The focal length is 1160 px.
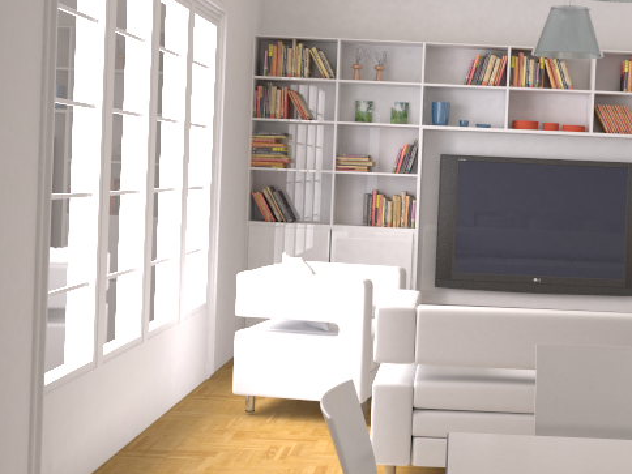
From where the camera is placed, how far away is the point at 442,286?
30.4 feet

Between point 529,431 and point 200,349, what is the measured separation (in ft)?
10.1

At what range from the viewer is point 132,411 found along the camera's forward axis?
6234 millimetres

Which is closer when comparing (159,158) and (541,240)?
(159,158)

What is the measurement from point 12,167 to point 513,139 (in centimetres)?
552

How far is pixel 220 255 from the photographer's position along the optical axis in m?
8.27

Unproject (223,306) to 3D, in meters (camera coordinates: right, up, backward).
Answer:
(-0.65, -0.50, -8.51)

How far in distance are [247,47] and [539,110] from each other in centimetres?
237

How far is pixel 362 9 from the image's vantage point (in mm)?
9390

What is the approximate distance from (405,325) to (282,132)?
14.4 ft

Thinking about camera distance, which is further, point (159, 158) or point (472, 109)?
point (472, 109)

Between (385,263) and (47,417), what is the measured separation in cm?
449

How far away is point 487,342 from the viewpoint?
523cm

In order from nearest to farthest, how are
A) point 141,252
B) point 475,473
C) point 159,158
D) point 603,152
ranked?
point 475,473
point 141,252
point 159,158
point 603,152

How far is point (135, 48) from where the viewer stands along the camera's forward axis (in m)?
6.10

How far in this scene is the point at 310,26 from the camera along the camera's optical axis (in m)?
9.45

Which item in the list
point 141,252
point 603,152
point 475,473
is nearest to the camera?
point 475,473

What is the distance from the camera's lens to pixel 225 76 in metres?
8.13

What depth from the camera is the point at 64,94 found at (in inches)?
200

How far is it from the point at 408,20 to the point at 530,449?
21.7 feet

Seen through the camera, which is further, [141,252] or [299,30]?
[299,30]

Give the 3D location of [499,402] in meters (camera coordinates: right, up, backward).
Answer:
(0.84, -0.76, -5.25)

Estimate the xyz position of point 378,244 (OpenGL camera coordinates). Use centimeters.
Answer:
(49, -6, -910)
